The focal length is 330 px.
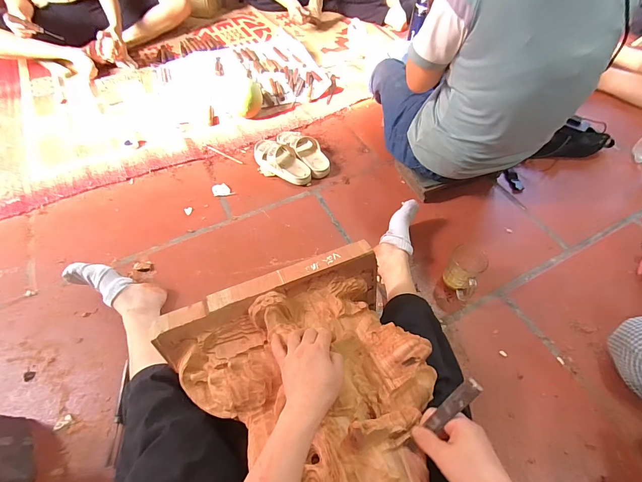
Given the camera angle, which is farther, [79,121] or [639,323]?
[79,121]

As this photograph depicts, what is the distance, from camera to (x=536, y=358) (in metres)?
0.717

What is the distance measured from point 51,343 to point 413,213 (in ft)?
3.012

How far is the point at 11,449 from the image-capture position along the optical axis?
599 mm

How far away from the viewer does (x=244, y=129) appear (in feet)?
3.794

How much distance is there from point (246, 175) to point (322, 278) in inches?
22.82

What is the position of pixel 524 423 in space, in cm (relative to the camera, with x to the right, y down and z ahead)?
(40.3, 36.2, 64.6)

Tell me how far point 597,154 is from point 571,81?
2.055 ft

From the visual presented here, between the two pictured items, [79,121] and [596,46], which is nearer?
[596,46]

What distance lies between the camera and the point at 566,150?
3.492ft

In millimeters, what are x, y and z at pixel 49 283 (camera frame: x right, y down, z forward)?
(-682, 106, 818)

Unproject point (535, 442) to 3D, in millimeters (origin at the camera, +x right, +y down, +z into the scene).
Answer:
(413, 388, 628)

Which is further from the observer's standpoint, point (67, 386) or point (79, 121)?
point (79, 121)

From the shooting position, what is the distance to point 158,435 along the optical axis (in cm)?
53.1

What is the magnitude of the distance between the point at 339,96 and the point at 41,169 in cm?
105.4

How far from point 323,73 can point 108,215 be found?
1.000 metres

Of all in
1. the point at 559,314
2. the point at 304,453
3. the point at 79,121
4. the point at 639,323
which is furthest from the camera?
the point at 79,121

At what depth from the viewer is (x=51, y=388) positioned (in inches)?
26.90

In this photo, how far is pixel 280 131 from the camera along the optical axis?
1157 millimetres

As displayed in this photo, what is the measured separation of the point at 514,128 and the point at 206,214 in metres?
0.813

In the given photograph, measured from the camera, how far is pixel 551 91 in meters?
0.657

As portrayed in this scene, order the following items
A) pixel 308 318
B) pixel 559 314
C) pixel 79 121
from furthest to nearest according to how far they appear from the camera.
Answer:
pixel 79 121
pixel 559 314
pixel 308 318

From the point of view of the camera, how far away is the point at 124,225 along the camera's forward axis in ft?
3.023
